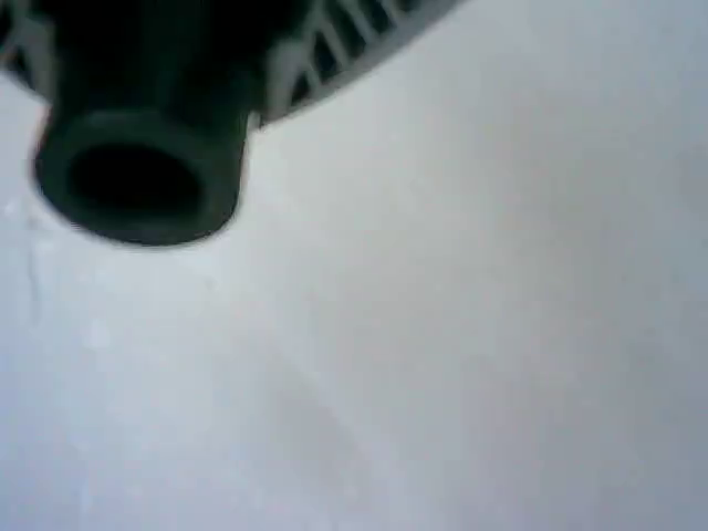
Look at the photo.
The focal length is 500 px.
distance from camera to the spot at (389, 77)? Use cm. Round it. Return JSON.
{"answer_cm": 18}

